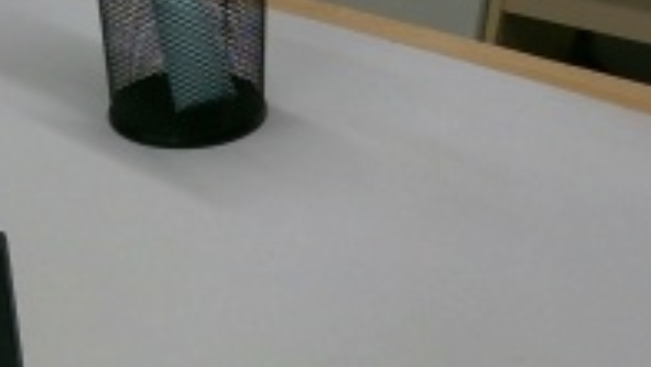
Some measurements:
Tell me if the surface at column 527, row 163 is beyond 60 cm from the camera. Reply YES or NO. NO
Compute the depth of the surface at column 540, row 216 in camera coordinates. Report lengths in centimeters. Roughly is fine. Maybe 31 cm.
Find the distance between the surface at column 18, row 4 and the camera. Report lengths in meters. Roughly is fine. Roughly 0.52 m from the viewpoint.
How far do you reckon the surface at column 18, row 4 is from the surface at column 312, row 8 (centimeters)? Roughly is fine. roughly 23 cm
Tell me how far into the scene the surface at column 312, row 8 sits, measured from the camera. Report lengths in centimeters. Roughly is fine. 61 cm, roughly.
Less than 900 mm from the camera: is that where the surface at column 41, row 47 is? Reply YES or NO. YES
